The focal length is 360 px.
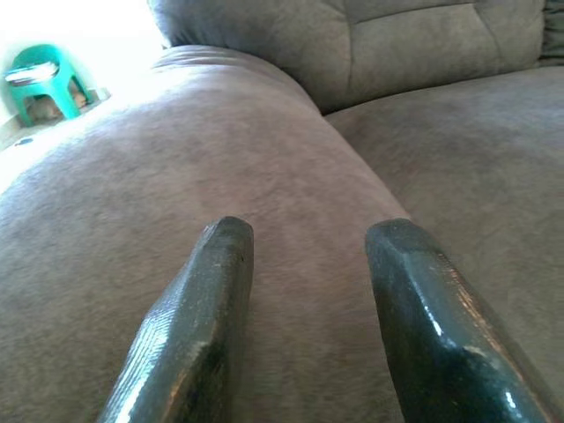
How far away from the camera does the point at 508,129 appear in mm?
378

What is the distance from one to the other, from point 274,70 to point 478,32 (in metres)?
0.349

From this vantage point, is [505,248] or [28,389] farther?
[505,248]

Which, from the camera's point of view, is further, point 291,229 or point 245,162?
point 245,162

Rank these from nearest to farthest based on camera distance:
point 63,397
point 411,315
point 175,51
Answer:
1. point 411,315
2. point 63,397
3. point 175,51

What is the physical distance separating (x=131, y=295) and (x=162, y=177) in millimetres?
64

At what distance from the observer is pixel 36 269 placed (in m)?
0.124

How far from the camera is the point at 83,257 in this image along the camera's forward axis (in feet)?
0.410

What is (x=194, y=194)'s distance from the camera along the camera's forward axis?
0.153m

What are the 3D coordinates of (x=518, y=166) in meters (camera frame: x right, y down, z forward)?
(0.218, -0.037, 0.324)

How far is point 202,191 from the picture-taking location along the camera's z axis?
155 mm

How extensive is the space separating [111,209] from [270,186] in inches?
2.71

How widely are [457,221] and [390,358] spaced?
24.3 centimetres

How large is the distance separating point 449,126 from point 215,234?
40.3 cm

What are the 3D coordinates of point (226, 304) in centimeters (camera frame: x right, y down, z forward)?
(-1.0, 1.7, 6.2)

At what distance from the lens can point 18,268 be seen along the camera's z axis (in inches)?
4.97

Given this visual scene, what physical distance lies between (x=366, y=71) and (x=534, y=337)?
0.446 meters

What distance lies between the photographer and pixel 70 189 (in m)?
0.161

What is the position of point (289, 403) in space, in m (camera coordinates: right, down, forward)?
(0.002, 0.060, 0.109)

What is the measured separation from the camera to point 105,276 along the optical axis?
11.9cm

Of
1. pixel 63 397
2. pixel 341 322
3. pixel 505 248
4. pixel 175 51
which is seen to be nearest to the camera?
pixel 63 397

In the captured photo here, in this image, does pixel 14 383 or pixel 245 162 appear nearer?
pixel 14 383

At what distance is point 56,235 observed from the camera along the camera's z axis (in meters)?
0.136
